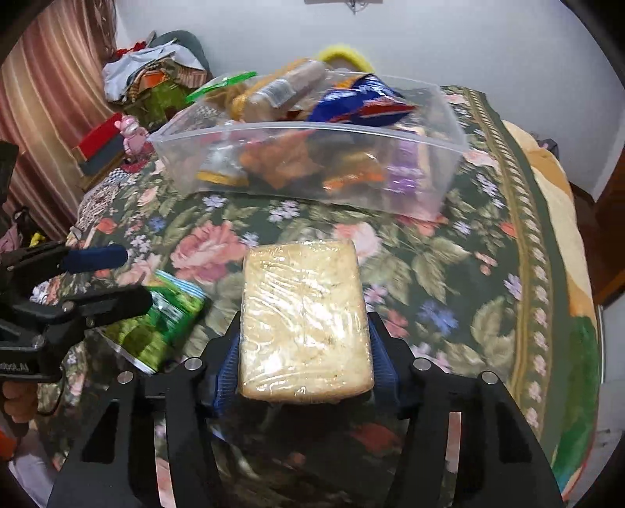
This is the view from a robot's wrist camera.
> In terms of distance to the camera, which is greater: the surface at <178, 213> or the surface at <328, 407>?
The surface at <178, 213>.
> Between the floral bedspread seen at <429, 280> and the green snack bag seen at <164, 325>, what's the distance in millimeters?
Around 164mm.
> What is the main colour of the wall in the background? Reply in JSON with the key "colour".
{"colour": "white"}
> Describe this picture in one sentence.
Black gripper jaws are around a pale, plastic-wrapped block above a flowery cloth, with a clear bin of packaged items behind it.
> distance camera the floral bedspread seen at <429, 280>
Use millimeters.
Around 138mm.
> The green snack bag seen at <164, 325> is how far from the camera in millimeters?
Around 121mm.
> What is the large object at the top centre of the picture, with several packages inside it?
It is a clear plastic container.
